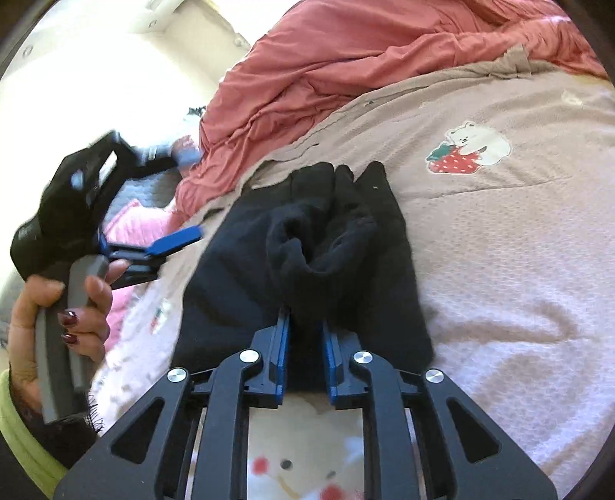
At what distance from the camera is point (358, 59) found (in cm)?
39.1

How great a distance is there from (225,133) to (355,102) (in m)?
0.41

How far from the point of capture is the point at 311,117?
1.768ft

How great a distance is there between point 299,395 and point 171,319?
1.120ft

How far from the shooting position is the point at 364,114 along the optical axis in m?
0.38

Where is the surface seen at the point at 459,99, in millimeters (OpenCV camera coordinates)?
(233, -232, 242)

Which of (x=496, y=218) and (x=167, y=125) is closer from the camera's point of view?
(x=496, y=218)

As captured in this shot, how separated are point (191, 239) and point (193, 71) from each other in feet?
9.01

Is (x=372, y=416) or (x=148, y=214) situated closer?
(x=372, y=416)

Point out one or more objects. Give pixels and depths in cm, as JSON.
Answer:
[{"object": "red duvet", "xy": [346, 69], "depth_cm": 40.4}, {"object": "beige bedsheet", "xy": [499, 250], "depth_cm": 10.4}]

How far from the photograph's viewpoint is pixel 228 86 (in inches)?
20.30

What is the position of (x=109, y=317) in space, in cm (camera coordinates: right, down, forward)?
(-67.3, 22.0, 57.8)

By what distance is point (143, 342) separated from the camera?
0.40 m

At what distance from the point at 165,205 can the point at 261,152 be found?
80.6 cm

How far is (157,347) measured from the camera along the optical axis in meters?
0.33

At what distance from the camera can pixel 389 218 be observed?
17.7 cm

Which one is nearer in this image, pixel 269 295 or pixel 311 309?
pixel 311 309

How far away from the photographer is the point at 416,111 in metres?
0.30
